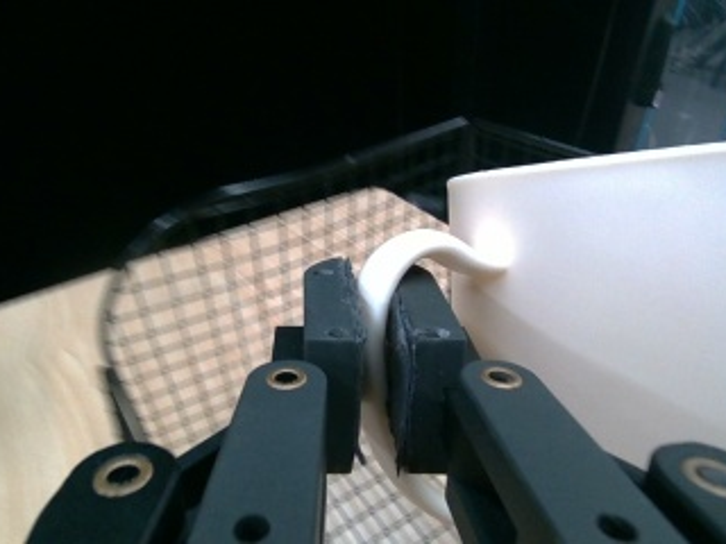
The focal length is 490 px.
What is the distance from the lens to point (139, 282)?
16.77 inches

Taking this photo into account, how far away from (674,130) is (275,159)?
1.09 meters

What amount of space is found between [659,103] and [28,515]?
4.613 feet

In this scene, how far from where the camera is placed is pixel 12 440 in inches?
11.41

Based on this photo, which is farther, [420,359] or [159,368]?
[159,368]

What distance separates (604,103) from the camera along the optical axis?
1194mm

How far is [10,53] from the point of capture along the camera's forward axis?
0.67 meters

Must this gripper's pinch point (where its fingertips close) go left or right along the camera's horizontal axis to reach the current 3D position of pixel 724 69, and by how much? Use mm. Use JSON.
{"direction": "right", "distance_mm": 969}

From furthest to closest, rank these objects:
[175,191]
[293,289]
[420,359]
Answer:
1. [175,191]
2. [293,289]
3. [420,359]

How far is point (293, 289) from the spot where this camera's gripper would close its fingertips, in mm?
307

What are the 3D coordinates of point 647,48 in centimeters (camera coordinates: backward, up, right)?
(-114.6, 49.9, 63.2)

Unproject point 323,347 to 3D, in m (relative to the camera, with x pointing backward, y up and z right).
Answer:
(-0.075, -0.012, -0.006)

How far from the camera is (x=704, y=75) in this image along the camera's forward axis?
4.460ft

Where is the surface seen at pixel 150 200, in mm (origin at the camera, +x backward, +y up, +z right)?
(-921, 138, -410)

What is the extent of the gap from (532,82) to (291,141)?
0.61m

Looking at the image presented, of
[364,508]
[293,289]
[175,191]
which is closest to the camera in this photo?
[364,508]

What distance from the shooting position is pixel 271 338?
36.2 cm

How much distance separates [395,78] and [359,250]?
0.92m

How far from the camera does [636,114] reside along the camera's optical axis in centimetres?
121.3

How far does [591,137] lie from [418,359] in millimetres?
1337

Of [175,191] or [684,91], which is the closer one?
[175,191]

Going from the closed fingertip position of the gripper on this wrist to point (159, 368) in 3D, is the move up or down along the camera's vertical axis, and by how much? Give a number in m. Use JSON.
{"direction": "down", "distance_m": 0.062}

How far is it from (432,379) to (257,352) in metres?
0.29

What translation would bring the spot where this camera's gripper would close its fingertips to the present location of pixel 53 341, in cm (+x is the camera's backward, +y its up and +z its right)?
(-25.3, -4.8, -24.2)

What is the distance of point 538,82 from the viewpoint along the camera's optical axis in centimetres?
123.0

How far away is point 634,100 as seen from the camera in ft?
3.92

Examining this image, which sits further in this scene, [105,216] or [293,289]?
[105,216]
